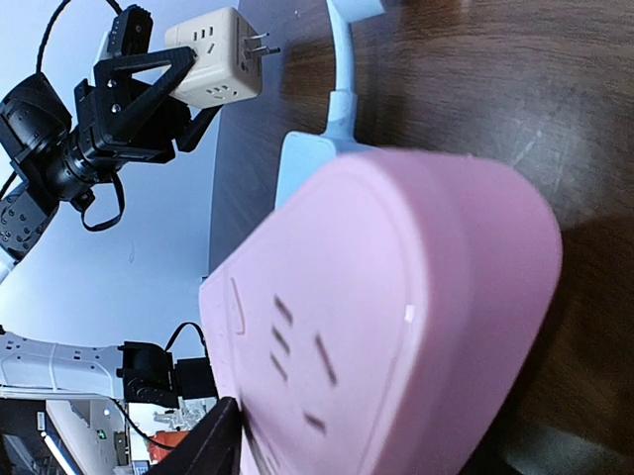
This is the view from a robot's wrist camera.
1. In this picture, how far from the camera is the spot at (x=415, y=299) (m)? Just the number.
0.034
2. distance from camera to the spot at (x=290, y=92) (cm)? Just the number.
20.8
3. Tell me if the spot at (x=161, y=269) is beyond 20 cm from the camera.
yes
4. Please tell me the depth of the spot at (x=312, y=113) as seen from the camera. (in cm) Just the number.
17.7
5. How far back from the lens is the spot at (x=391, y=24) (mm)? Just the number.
113
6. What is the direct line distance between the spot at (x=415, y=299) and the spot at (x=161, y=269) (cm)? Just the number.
60.7
